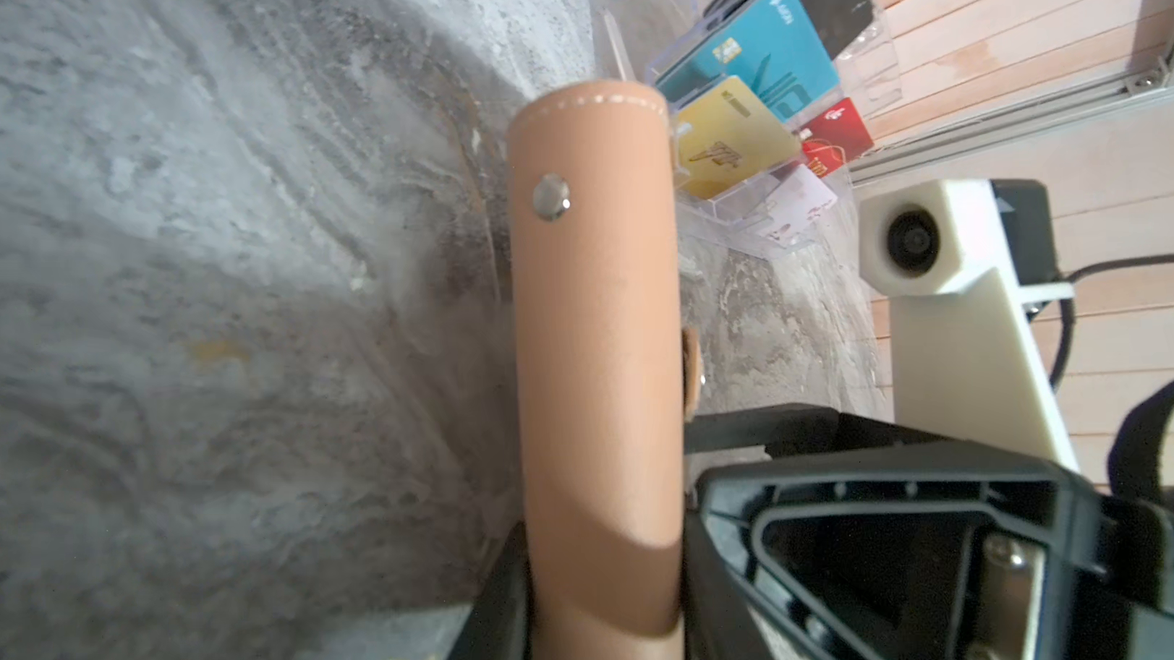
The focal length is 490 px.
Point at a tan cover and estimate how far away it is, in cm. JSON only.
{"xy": [593, 261], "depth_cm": 7.5}
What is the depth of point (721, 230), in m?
0.271
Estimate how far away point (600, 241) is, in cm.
7.5
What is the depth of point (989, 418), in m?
0.140
